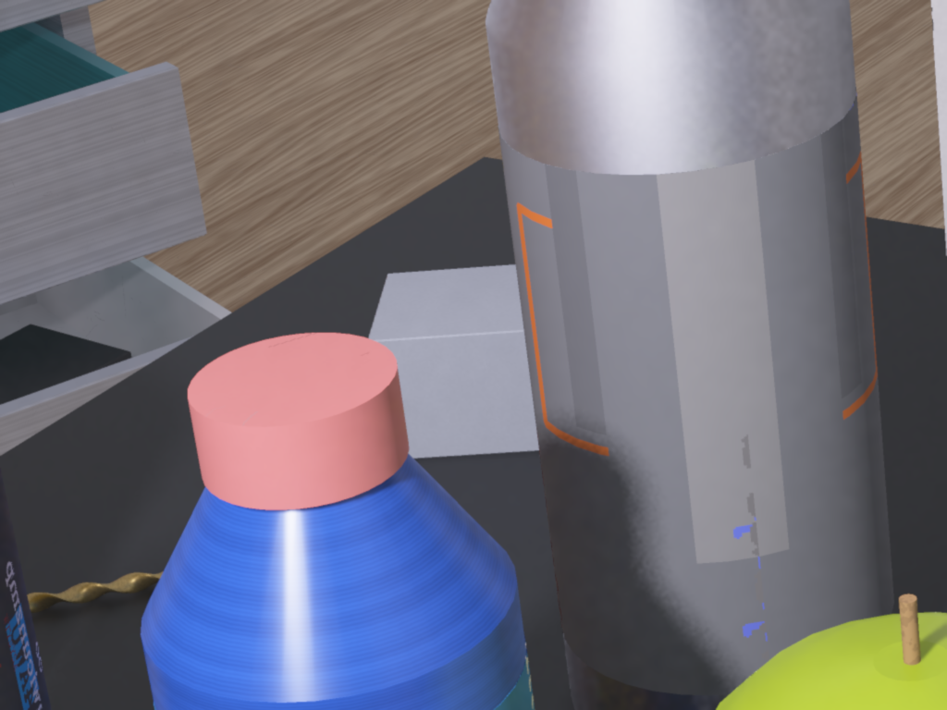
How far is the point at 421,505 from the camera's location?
17.12 inches

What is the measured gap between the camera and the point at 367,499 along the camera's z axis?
0.429 metres

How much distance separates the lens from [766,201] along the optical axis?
0.502 m

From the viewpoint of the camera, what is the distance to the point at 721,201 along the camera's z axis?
1.638 feet

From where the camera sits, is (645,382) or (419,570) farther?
(645,382)

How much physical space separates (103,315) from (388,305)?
105.2 cm

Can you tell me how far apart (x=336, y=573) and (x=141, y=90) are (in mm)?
1117

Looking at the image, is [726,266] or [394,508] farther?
[726,266]

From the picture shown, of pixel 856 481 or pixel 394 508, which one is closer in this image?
pixel 394 508

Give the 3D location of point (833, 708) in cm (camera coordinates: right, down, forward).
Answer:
(5.1, 5.0, 43.0)

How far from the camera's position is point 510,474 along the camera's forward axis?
0.658m

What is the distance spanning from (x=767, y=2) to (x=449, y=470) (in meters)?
0.197

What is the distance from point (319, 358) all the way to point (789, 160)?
0.336 feet

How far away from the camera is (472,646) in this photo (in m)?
0.431

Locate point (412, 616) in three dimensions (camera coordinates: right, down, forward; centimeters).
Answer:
(-0.9, 3.6, 42.7)

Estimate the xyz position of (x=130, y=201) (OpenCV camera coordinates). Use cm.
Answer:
(-17.2, -7.7, 153.7)

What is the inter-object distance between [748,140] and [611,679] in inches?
4.28

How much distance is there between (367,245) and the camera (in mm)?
782

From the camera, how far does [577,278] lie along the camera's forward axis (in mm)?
513

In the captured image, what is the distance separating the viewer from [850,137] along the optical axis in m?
0.514
